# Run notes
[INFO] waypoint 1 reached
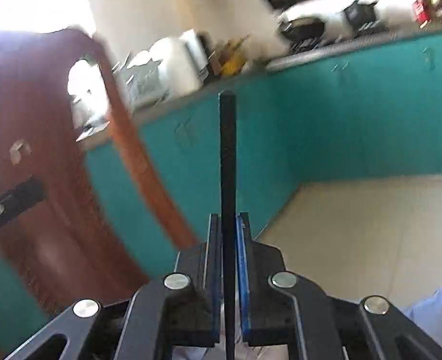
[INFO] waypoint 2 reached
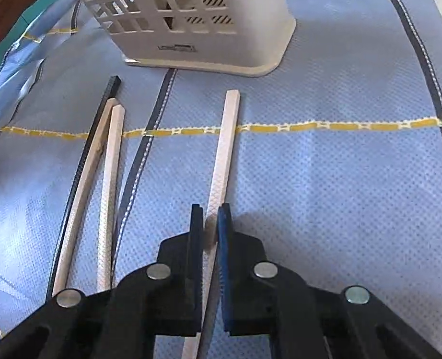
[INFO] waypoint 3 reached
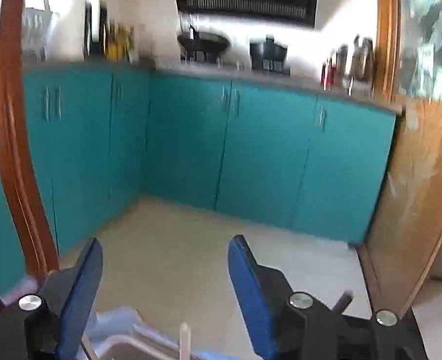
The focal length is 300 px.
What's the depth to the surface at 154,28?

180.5 cm.

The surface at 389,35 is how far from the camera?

145.1 cm.

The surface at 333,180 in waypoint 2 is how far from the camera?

12.2 cm.

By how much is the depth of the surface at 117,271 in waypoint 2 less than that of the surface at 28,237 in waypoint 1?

19.1 cm.

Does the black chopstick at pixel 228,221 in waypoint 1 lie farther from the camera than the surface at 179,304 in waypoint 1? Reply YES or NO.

YES.

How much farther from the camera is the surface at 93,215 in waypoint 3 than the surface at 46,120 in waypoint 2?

99.0 cm.

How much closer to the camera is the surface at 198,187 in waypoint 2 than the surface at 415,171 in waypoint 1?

117.0 cm.

